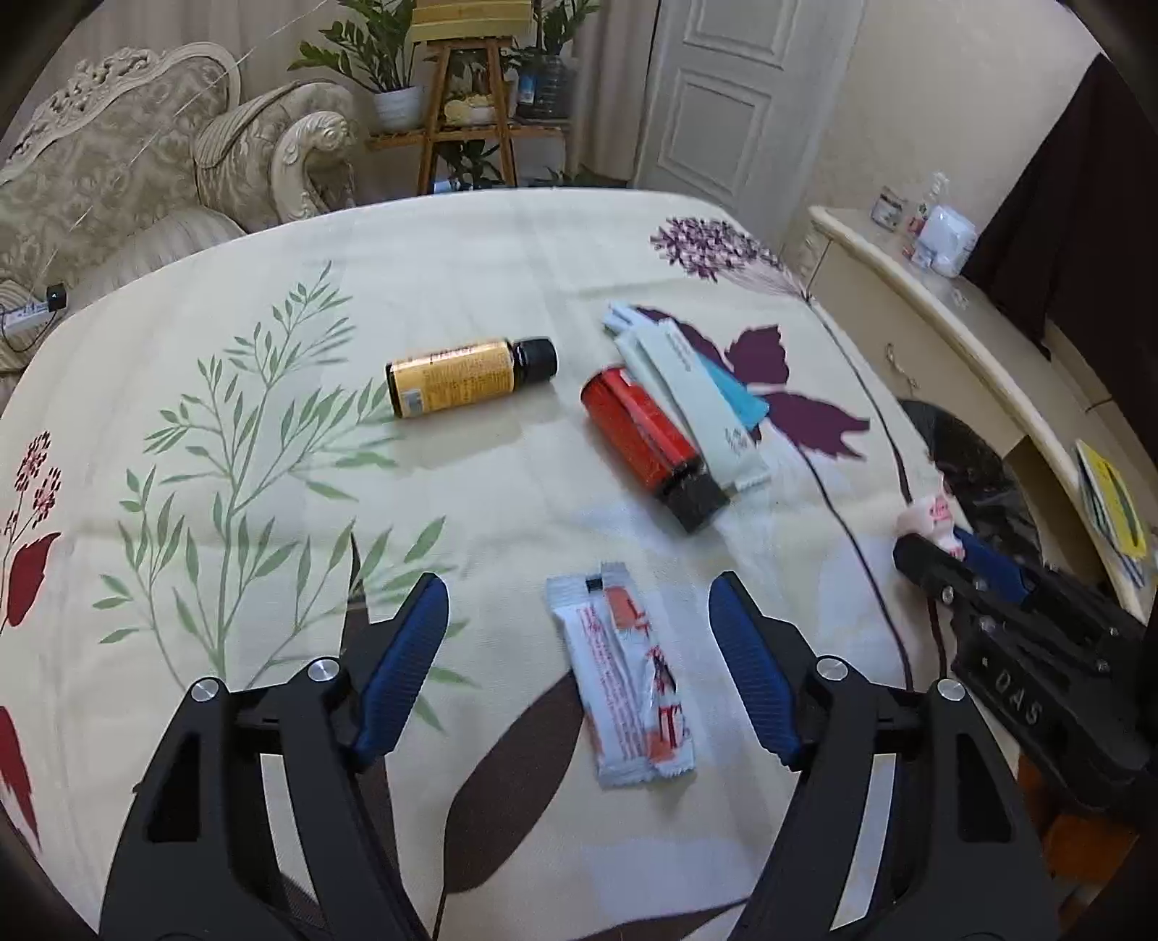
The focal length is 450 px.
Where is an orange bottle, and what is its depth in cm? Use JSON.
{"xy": [471, 376], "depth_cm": 17.1}
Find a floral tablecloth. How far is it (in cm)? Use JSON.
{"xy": [290, 507], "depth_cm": 14.7}
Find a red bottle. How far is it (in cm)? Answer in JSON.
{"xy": [652, 446], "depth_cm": 15.9}
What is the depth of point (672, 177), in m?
1.680
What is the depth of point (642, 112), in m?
1.554
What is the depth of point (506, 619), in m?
0.137
